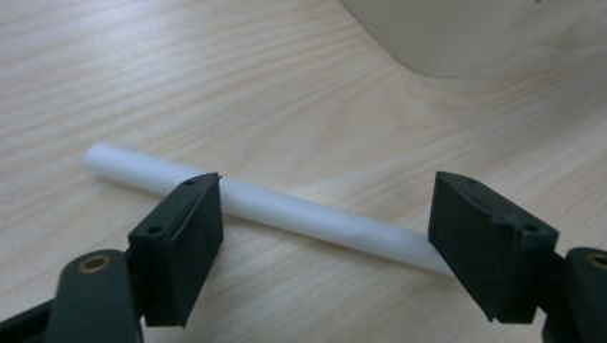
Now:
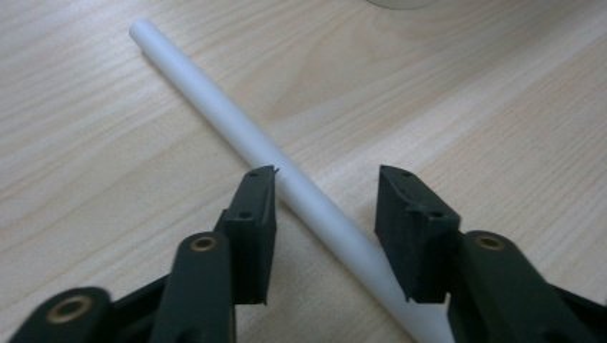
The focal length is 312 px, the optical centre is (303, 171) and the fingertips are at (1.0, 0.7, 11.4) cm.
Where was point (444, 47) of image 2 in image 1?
[475, 124]
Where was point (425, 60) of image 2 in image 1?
[456, 136]
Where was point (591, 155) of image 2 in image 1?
out of view
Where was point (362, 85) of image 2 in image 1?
[390, 155]
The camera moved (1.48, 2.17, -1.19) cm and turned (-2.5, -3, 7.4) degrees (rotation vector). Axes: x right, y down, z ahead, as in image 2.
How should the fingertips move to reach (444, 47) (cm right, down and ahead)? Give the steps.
Same point in image 1: (475, 124)
Lens distortion: small
Corrected for the turn = (475, 124) rotated by (2.5, 3, -7.4) degrees = (490, 85)
Shift in x = 490 - 444 = 46 px
Pixels from centre = 490 - 303 = 187 px
Depth = (focal length × move right - pixels from centre × move ahead) / shift = (312 × 1.48 - 187 × (-1.19)) / 46 = (461.76 - (-222.53)) / 46 = 684.29 / 46 = 14.9 cm
Right of the camera = (x - centre x) × depth / focal length = (444 - 303) × 14.9 / 312 = 6.7 cm
Down from the camera = (y - centre y) × depth / focal length = (47 - 171) × 14.9 / 312 = -5.9 cm
Offset = (right, down, depth) - fingertips = (6.7, -5.9, 14.9) - (1.0, 0.7, 11.4) = (5.7, -6.6, 3.5) cm
If I closed now, would that point be between the fingertips? no
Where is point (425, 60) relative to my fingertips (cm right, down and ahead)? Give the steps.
Same point in image 1: (456, 136)
Lens distortion: small
Corrected for the turn = (456, 136) rotated by (2.5, 3, -7.4) degrees = (471, 100)
Shift in x = 471 - 425 = 46 px
Pixels from centre = 471 - 303 = 168 px
Depth = (focal length × move right - pixels from centre × move ahead) / shift = (312 × 1.48 - 168 × (-1.19)) / 46 = (461.76 - (-199.92)) / 46 = 661.68 / 46 = 14.4 cm
Right of the camera = (x - centre x) × depth / focal length = (425 - 303) × 14.4 / 312 = 5.6 cm
Down from the camera = (y - centre y) × depth / focal length = (60 - 171) × 14.4 / 312 = -5.1 cm
Offset = (right, down, depth) - fingertips = (5.6, -5.1, 14.4) - (1.0, 0.7, 11.4) = (4.6, -5.8, 3.0) cm
If I closed now, would that point be between the fingertips? no
